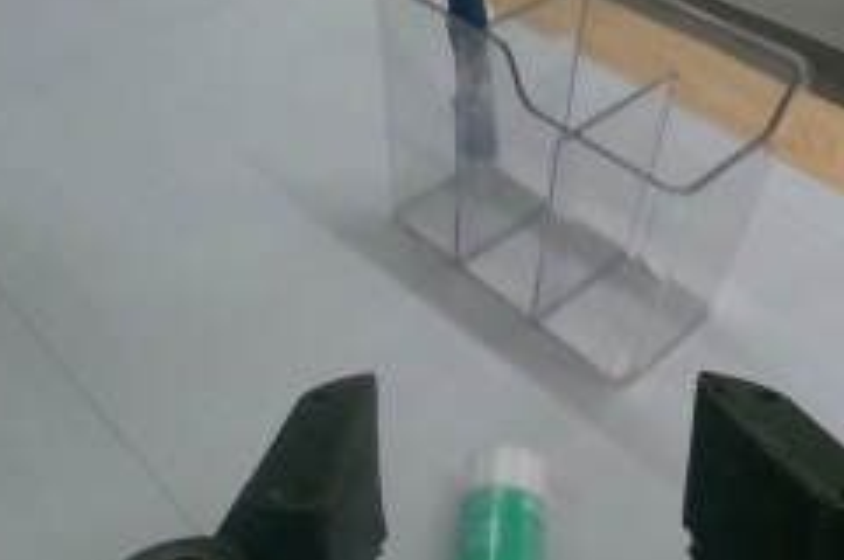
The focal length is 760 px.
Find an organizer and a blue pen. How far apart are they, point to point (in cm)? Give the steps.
Organizer: pixel (579, 162), depth ≈ 21.8 cm
Blue pen: pixel (478, 134), depth ≈ 24.5 cm
Difference across the image ≈ 3.3 cm
Depth difference = 24.5 - 21.8 = 2.7 cm
Distance = sqrt(difference across the image^2 + depth difference^2) = sqrt(3.3^2 + 2.7^2) = 4.3 cm
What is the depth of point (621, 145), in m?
0.243
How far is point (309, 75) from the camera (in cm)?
38.3
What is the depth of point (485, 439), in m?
0.254
